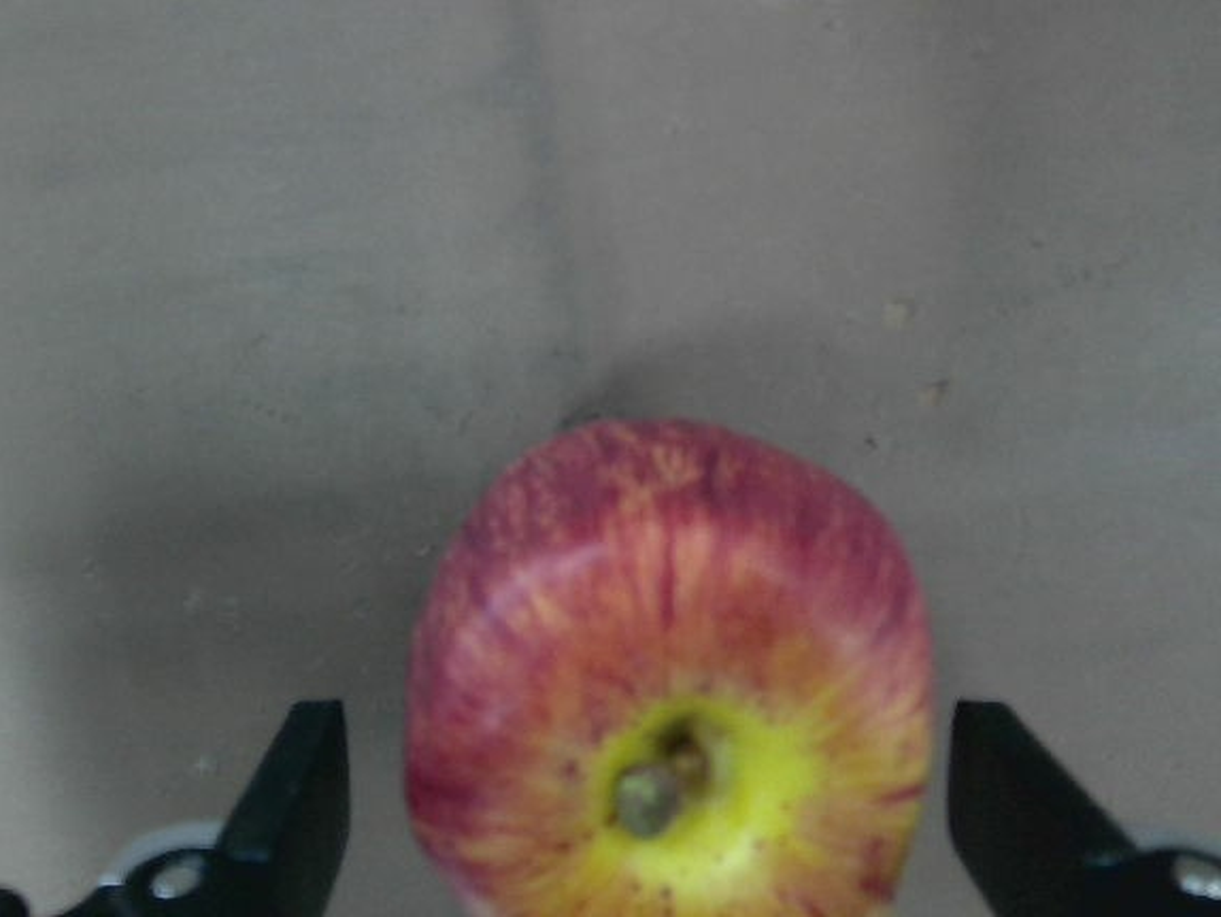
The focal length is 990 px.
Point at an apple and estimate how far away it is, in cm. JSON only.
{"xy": [671, 673], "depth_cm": 9.9}
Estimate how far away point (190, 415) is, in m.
0.156
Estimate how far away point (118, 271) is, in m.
0.152
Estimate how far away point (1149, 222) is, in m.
0.146
